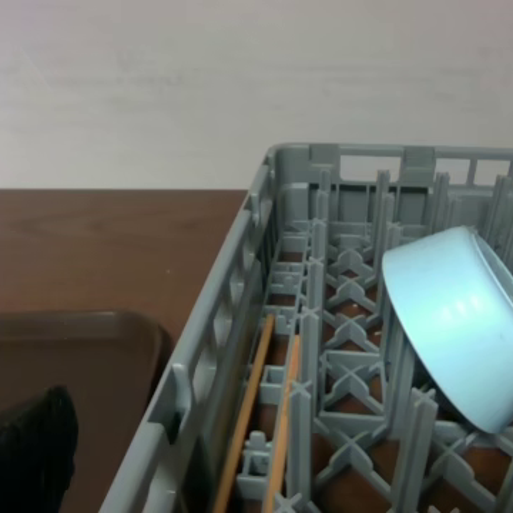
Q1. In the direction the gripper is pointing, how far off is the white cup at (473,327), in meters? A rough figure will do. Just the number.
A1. 0.12

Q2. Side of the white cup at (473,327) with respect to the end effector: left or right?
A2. right

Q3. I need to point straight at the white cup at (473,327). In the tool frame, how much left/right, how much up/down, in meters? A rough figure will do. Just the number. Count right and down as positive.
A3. [0.09, 0.05]

